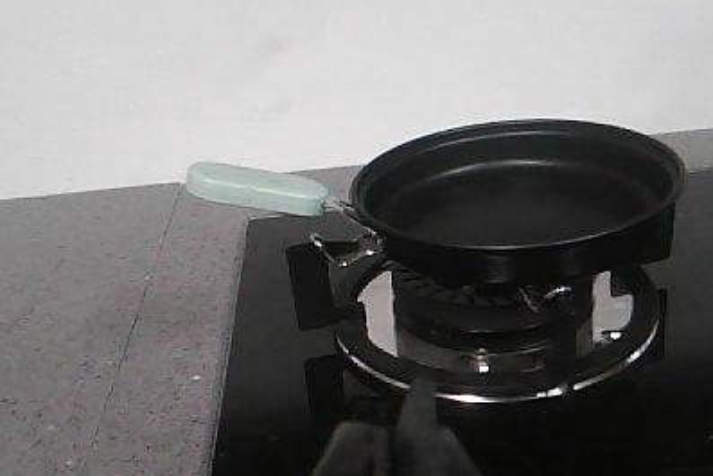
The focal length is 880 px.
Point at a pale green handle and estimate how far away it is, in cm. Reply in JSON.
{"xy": [228, 184], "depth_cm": 39.1}
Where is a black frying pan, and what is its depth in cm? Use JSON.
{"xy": [512, 202], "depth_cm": 49.9}
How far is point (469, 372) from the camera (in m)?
0.427
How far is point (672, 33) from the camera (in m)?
0.712
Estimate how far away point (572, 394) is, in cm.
42.3
